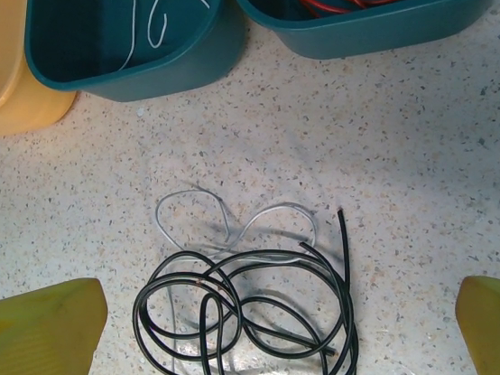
Is the yellow bin at pixel (19, 105) too far for the gripper's fingertips, given they can travel 20 centimetres at most?
yes
How should the teal bin at pixel (79, 19) be displaced, using the camera's left/right, up/down and forward/back directions, so that it sits where the yellow bin at pixel (19, 105) is? Use cm. Use signs: + is left and down and forward.
+3, +8, -3
